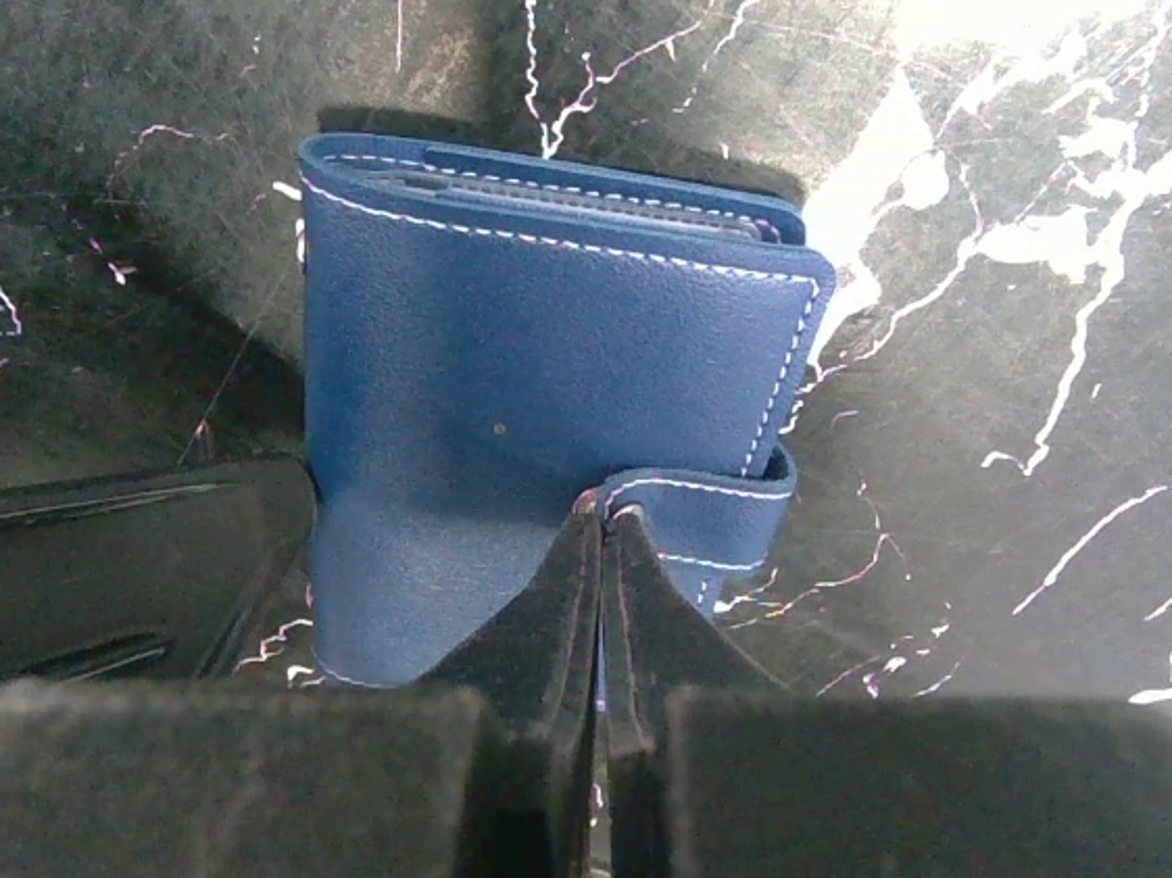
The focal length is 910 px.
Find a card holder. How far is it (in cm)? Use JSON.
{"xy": [564, 309], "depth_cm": 13.0}
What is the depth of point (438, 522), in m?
0.15
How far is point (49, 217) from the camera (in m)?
0.14
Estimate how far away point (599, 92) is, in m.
0.13
